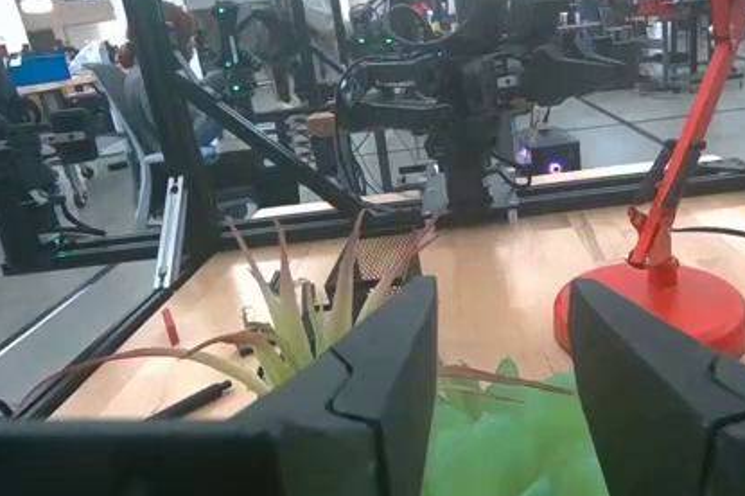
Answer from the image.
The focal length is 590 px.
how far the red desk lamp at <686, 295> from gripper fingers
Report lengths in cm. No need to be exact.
approx. 39 cm
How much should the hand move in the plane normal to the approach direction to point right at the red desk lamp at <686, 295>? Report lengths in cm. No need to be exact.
17 cm to the right and 16 cm down
